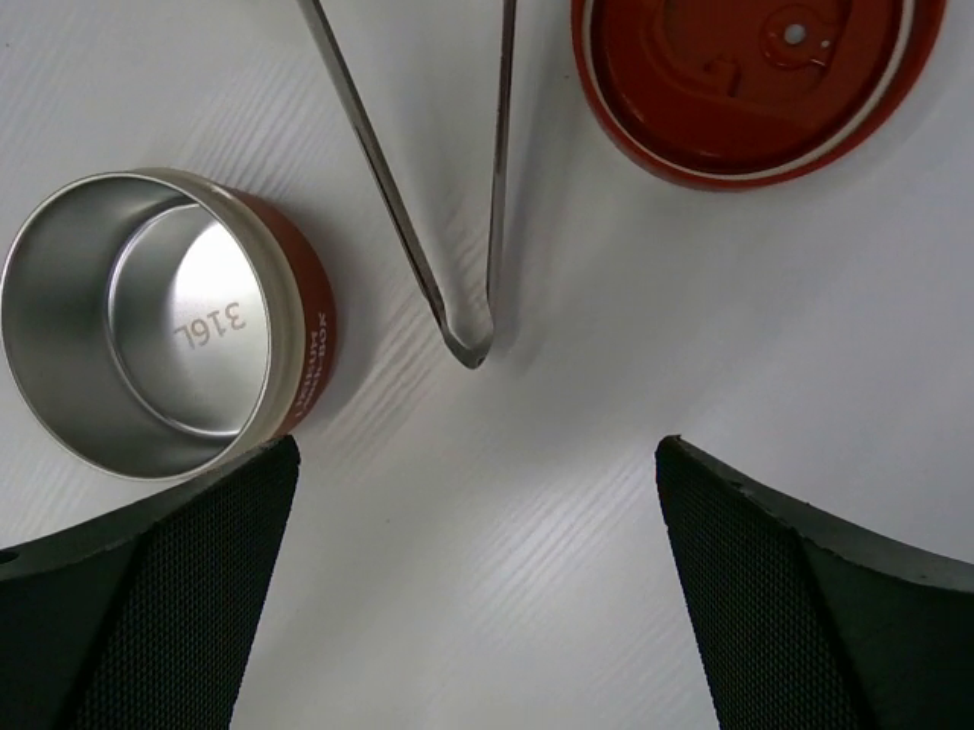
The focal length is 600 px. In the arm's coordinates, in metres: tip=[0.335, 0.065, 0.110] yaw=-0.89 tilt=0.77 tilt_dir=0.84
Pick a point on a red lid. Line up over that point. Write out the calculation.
Red lid: at (754, 78)
Where the gripper would land: (509, 392)
Gap right in the image ≈ 0.086 m
Gap up in the image ≈ 0.117 m
Image right, in the arm's axes = (cos(yaw), sin(yaw)) = (cos(-0.89), sin(-0.89)) = (0.629, -0.777)
Image up, in the arm's axes = (-sin(yaw), cos(yaw)) = (0.777, 0.629)
Move = gap right · image right + gap up · image up = 0.086 · (0.629, -0.777) + 0.117 · (0.777, 0.629) = (0.145, 0.007) m
New position = tip + move = (0.335, 0.065) + (0.145, 0.007) = (0.480, 0.072) m
Distance to move = √(0.145² + 0.007²) = 0.145 m
Lined up to begin with (within 0.02 m)? 0.145 ≥ 0.02, so no
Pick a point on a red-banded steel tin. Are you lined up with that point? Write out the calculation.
Red-banded steel tin: at (154, 326)
Where the gripper would land: (509, 392)
Gap right in the image ≈ -0.156 m
Gap up in the image ≈ 0.025 m
Image right, in the arm's axes = (cos(yaw), sin(yaw)) = (cos(-0.89), sin(-0.89)) = (0.629, -0.777)
Image up, in the arm's axes = (-sin(yaw), cos(yaw)) = (0.777, 0.629)
Move = gap right · image right + gap up · image up = -0.156 · (0.629, -0.777) + 0.025 · (0.777, 0.629) = (-0.079, 0.137) m
New position = tip + move = (0.335, 0.065) + (-0.079, 0.137) = (0.256, 0.202) m
Distance to move = √((-0.079)² + 0.137²) = 0.158 m
Lined up (within 0.02 m)? 0.158 ≥ 0.02, so no
